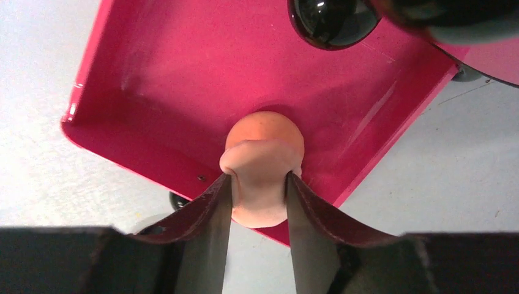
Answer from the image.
[request] Sorting objects by depth in ascending order, with depth measured from the camera, which comes last, the peach soft round seen at (x=259, y=174) or the glossy dark round seen at (x=331, y=21)?
[reply] the peach soft round
[request] If objects were handed over in order from the top of the image to the bottom, which of the glossy dark round seen at (x=331, y=21) or the peach soft round seen at (x=259, y=174) would be handed over last?
[reply] the peach soft round
